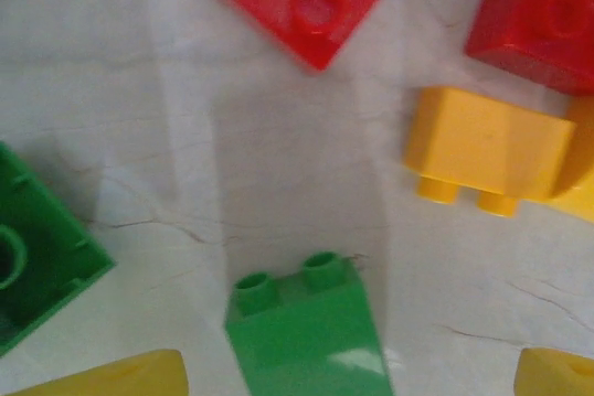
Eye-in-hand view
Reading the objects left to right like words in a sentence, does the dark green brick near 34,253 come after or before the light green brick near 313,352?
before

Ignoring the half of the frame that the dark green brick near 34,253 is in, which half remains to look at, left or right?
right

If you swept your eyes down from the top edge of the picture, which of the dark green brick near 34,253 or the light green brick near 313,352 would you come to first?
the dark green brick

